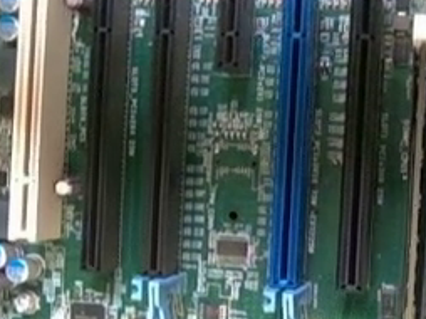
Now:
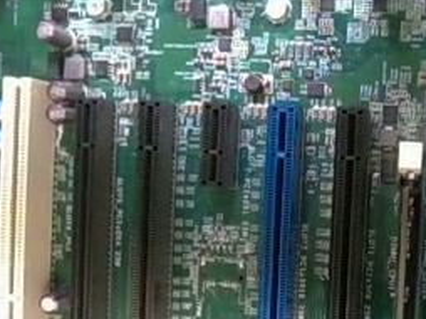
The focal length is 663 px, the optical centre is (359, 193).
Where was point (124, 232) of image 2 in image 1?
[139, 121]
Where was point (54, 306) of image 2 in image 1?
[68, 190]
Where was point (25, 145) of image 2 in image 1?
[43, 27]
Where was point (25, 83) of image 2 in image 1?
out of view
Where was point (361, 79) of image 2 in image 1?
out of view
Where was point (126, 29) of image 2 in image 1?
out of view
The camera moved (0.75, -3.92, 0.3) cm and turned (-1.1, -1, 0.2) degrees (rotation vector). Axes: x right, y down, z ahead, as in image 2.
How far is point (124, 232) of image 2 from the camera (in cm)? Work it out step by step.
Match in image 1: (139, 121)
Lens distortion: small
With the camera's turn undone = (139, 121) rotated by (1.1, 1, -0.2) degrees = (151, 109)
Parallax in y = 109 − 232 = -123 px
Pixels from centre = 109 − 193 = -84 px
Depth = (focal length × move down − pixels from centre × move ahead) ÷ parallax = (663 × (-3.92) − (-84) × 0.3) ÷ (-123) = (-2598.96 − (-25.2)) ÷ (-123) = -2573.76 ÷ (-123) = 20.9 cm
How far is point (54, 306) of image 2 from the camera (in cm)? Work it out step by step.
Match in image 1: (68, 190)
Lens distortion: small
With the camera's turn undone = (68, 190) rotated by (1.1, 1, -0.2) degrees = (82, 178)
Parallax in y = 178 − 306 = -128 px
Pixels from centre = 178 − 193 = -15 px
Depth = (focal length × move down − pixels from centre × move ahead) ÷ parallax = (663 × (-3.92) − (-15) × 0.3) ÷ (-128) = (-2598.96 − (-4.5)) ÷ (-128) = -2594.46 ÷ (-128) = 20.3 cm
